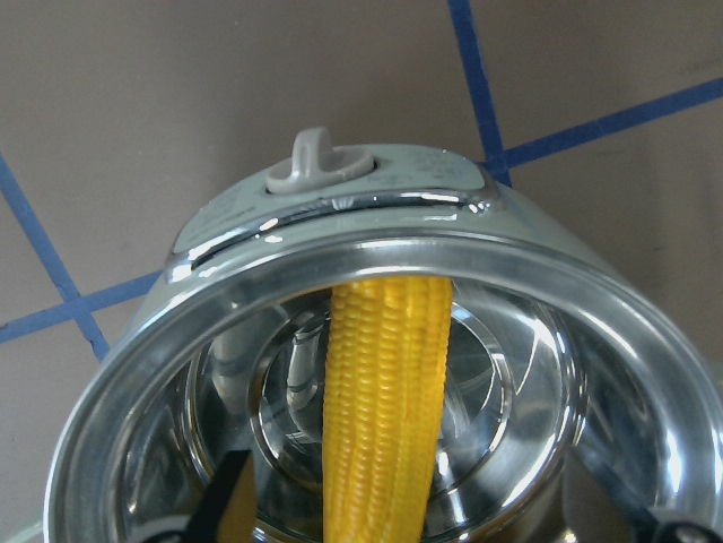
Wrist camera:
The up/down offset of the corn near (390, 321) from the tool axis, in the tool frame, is 0.035 m up.
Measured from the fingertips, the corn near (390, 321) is 0.055 m away.
